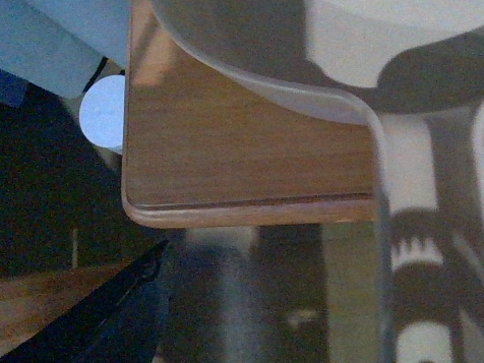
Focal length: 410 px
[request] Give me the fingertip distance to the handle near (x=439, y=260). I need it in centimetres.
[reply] 2.5 centimetres
